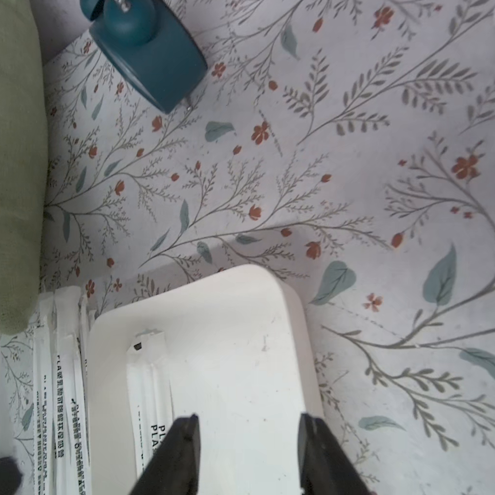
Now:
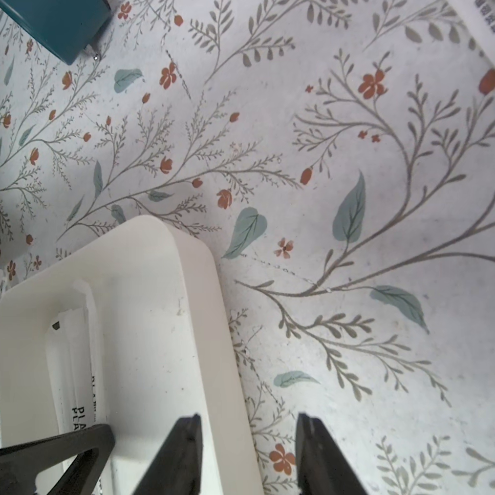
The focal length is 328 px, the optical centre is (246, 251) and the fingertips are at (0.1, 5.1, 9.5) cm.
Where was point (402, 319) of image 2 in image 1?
[491, 381]
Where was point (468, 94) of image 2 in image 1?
out of view
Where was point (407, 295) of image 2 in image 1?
out of view
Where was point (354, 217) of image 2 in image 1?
[444, 283]
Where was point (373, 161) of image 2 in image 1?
[464, 234]
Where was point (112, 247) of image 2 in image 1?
[211, 286]
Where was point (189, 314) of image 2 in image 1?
[289, 354]
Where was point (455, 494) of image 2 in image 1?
out of view
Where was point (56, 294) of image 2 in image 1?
[144, 319]
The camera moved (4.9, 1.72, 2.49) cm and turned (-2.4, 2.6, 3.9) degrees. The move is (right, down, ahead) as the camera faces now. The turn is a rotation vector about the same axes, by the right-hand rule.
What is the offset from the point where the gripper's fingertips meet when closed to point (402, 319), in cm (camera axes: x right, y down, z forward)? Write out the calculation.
In image 1: (491, 381)
Lens distortion: small
Without the rotation = (491, 381) rotated by (2.4, -2.6, -3.9) degrees = (473, 346)
Parallax in x = 473 - 402 = 71 px
Pixels from centre = 473 - 246 = 227 px
Depth = (focal length · move right - pixels from centre · move ahead) / parallax = (328 · 4.9 - 227 · 2.49) / 71 = (1607.2 - 565.23) / 71 = 1041.97 / 71 = 14.7 cm
Right of the camera ≈ 6.9 cm
Down from the camera ≈ 2.8 cm
From the fingertips = (right, down, depth) - fingertips = (6.9, 2.8, 14.7) - (0.1, 5.1, 9.5) = (6.8, -2.3, 5.2) cm
Is that point where the fingertips would close? no
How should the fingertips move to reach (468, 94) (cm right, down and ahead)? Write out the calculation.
In image 1: out of view, so can't triangulate
Depth ≈ 14.2 cm
Right of the camera ≈ 9.6 cm
Down from the camera ≈ -6.4 cm
From the fingertips = (right, down, depth) - fingertips = (9.6, -6.4, 14.2) - (0.1, 5.1, 9.5) = (9.5, -11.5, 4.7) cm
Is that point where the fingertips would close? no
